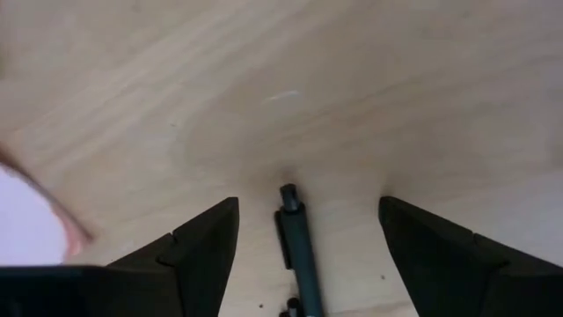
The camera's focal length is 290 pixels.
**Question:** How far the fingers are from the black pen at [297, 242]?
**Answer:** 1.5 centimetres from the fingertips.

